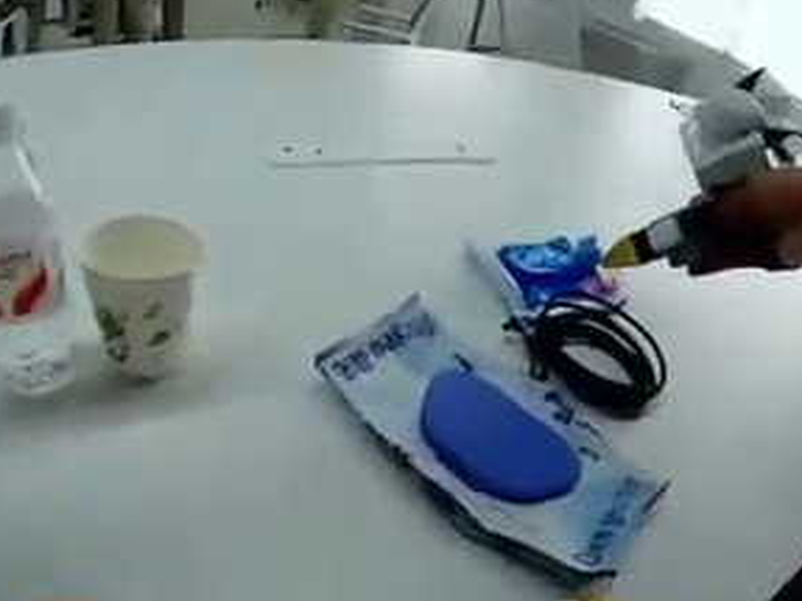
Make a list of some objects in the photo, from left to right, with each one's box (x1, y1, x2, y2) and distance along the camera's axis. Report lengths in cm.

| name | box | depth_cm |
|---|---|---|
| paper cup | [81, 215, 204, 380] | 32.6 |
| blue and white packet | [316, 296, 668, 584] | 37.2 |
| blue oval object | [419, 369, 581, 506] | 34.2 |
| blue and white packet | [467, 235, 623, 321] | 46.3 |
| black coiled cable | [509, 294, 668, 419] | 44.0 |
| mesh office chair | [581, 20, 693, 95] | 222.1 |

